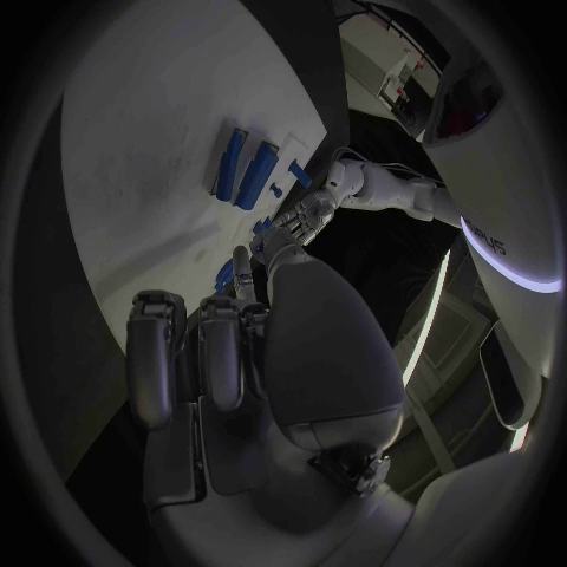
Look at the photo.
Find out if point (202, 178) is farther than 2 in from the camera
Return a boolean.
True
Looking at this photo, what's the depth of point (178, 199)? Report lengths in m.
0.116 m.
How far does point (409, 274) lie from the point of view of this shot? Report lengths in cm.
102.4 cm.
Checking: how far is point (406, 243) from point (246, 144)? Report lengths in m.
1.395 m.
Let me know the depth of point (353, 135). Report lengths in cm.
94.7 cm.
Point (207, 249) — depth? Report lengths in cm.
21.5 cm.
